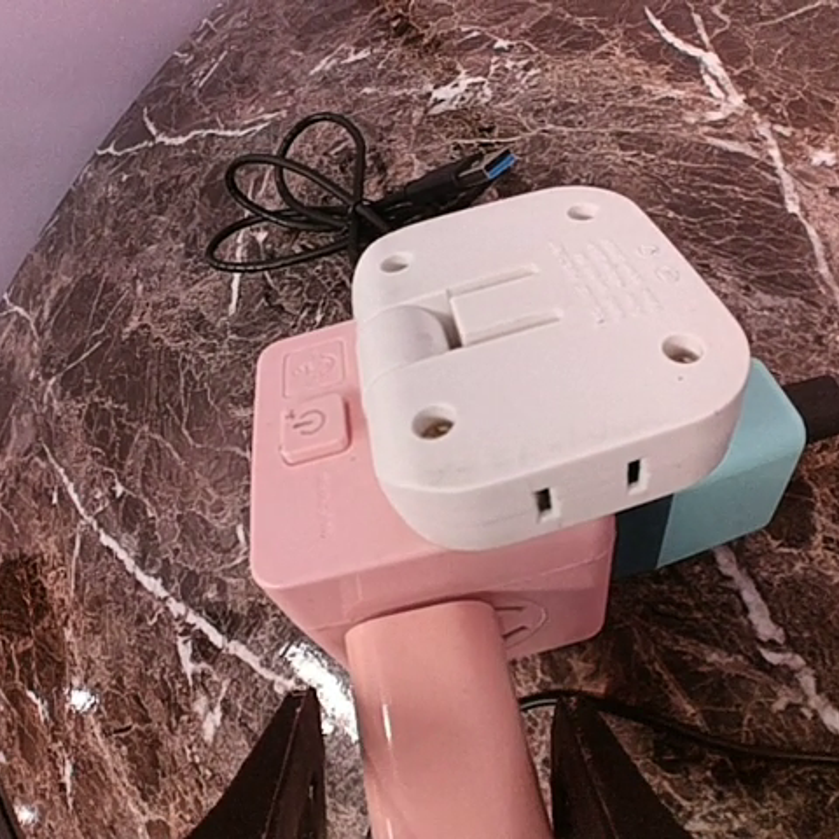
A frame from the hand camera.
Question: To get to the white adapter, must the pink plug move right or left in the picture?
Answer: Right.

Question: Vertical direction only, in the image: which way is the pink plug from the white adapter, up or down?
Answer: Down.

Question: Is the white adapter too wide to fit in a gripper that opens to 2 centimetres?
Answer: Yep.

